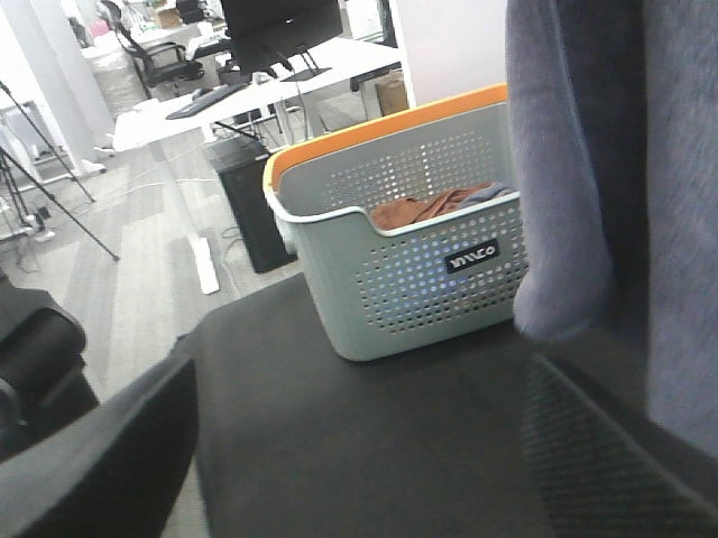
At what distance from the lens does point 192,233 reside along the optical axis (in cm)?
255.0

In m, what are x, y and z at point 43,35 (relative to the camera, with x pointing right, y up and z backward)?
(-2.442, 1.649, -4.380)

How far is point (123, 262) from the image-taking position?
2.812 m

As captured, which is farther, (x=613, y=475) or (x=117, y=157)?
(x=117, y=157)

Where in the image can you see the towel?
(611, 169)

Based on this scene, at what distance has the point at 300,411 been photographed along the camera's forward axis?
0.580 metres

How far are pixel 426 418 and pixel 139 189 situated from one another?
12.061 feet

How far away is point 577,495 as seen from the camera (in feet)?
0.327

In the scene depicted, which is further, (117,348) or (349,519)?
(117,348)

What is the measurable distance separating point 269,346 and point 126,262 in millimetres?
2358

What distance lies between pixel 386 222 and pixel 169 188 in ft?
6.059

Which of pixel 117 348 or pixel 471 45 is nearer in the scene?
pixel 471 45

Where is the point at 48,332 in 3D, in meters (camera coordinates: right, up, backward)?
(-0.270, -0.073, -0.494)

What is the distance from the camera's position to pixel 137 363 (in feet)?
6.586

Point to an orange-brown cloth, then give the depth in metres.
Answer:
(431, 206), 0.796 metres

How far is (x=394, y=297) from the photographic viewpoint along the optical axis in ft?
1.914

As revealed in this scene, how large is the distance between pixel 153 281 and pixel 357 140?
79.44 inches

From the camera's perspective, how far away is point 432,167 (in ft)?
2.690

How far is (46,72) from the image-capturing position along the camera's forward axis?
4.323 meters
